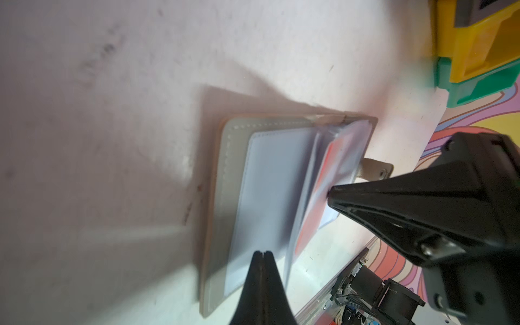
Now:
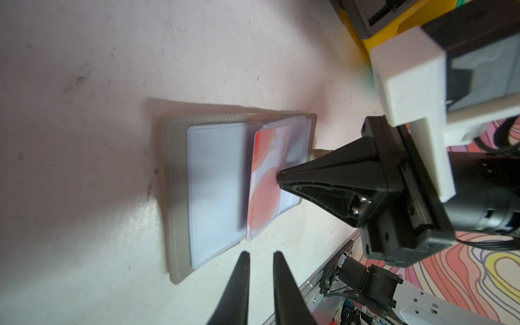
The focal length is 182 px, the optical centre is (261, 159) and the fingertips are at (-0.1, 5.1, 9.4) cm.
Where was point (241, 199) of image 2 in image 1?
[285, 218]
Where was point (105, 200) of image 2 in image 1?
[132, 228]
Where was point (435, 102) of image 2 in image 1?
out of view
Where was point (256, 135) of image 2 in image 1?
[329, 147]
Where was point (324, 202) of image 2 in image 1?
[383, 230]
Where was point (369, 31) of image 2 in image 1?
[471, 17]
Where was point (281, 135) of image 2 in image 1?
[345, 145]
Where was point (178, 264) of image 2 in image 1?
[211, 295]
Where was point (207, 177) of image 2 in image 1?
[257, 196]
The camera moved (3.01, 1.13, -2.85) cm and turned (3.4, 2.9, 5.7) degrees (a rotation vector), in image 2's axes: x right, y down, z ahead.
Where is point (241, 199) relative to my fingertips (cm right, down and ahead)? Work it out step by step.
Same point in image 1: (285, 218)
Lens distortion: small
With the camera's turn undone = (285, 218) rotated by (-3.4, -2.9, -5.7) degrees = (282, 227)
Shift in x = 282 - 241 = 41 px
Pixels from centre = 282 - 261 = 21 px
Depth = (focal length * move right - pixels from centre * move ahead) / shift = (182 * 3.01 - 21 * (-2.85)) / 41 = (547.82 - (-59.85)) / 41 = 607.67 / 41 = 14.8 cm
Right of the camera: about -1.6 cm
Down from the camera: about 3.0 cm
Offset = (right, down, depth) - fingertips = (-1.6, 3.0, 14.8) - (-0.1, 5.1, 9.4) = (-1.5, -2.1, 5.4) cm
If I closed now, would that point be between the fingertips? no
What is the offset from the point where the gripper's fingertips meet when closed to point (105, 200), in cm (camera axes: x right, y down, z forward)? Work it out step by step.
Same point in image 1: (132, 228)
Lens distortion: small
With the camera's turn undone = (132, 228) rotated by (-3.4, -2.9, -5.7) degrees = (122, 258)
Shift in y = 258 - 200 = 58 px
Pixels from centre = 258 - 159 = 99 px
Depth = (focal length * move down - pixels from centre * move ahead) / shift = (182 * 1.13 - 99 * (-2.85)) / 58 = (205.66 - (-282.15)) / 58 = 487.81 / 58 = 8.4 cm
Right of the camera = (x - centre x) * depth / focal length = (105 - 261) * 8.4 / 182 = -7.2 cm
Down from the camera = (y - centre y) * depth / focal length = (200 - 159) * 8.4 / 182 = 1.9 cm
Offset = (right, down, depth) - fingertips = (-7.2, 1.9, 8.4) - (-0.1, 5.1, 9.4) = (-7.1, -3.2, -1.0) cm
If I closed now, would that point be between the fingertips? no
